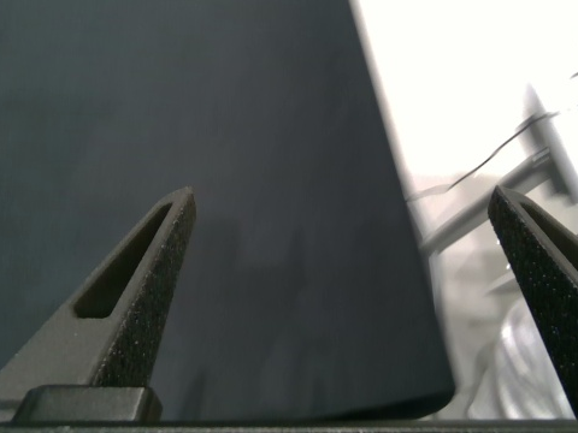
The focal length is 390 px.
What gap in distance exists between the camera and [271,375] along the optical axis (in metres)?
0.35

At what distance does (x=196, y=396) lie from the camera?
32.7 cm

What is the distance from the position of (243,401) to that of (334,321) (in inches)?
4.31

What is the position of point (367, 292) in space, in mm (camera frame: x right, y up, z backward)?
(82, -79, -401)

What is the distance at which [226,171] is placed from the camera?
0.43 metres

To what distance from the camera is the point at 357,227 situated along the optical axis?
1.428ft

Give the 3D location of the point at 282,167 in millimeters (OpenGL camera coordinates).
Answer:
(-7, 56, -450)

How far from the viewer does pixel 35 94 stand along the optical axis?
42.6 cm

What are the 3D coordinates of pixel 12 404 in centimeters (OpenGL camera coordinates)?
(-4.4, -3.0, -6.4)

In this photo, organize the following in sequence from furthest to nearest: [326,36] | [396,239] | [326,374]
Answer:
[326,36] → [396,239] → [326,374]

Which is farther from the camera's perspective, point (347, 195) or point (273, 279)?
point (347, 195)

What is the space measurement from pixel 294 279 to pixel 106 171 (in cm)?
21.9

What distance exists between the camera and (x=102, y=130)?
1.389ft

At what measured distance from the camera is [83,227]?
0.37m

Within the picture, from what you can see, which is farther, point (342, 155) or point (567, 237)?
point (342, 155)

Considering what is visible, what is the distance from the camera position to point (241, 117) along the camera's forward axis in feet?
1.54

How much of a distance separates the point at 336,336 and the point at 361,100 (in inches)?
12.53

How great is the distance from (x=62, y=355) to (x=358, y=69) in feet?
1.83

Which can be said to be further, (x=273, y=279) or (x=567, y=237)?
(x=273, y=279)

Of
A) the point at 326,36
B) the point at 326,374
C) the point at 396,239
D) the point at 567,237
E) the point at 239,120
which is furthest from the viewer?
the point at 326,36

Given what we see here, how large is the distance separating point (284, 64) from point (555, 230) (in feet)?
1.59

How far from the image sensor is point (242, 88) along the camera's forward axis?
1.615 ft
